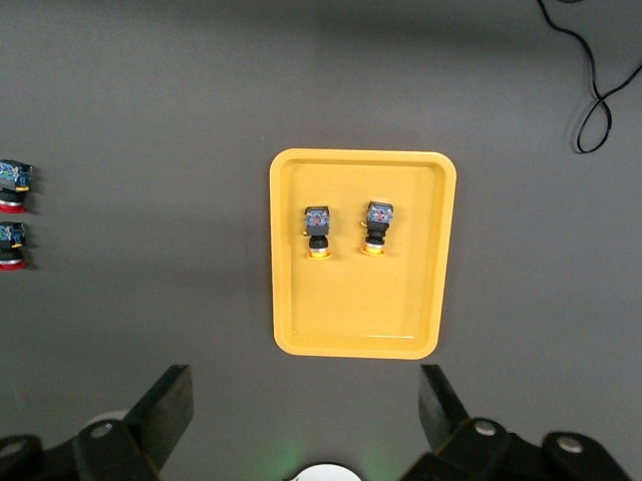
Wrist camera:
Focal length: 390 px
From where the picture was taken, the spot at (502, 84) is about 53.5 centimeters away.
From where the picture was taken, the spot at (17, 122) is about 58.6 centimeters away.
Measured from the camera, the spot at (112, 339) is 68.6 centimeters away.
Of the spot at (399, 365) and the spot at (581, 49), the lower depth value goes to the spot at (581, 49).
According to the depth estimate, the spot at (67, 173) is 60.5 centimeters from the camera.
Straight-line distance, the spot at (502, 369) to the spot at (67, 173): 78.2 centimeters.
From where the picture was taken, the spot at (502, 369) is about 66.2 centimeters away.
